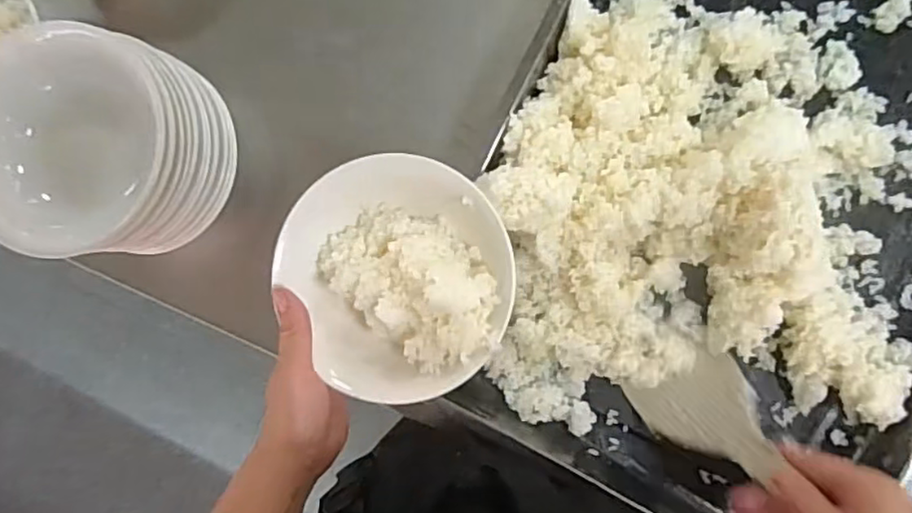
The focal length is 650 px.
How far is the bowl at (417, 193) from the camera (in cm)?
45.8
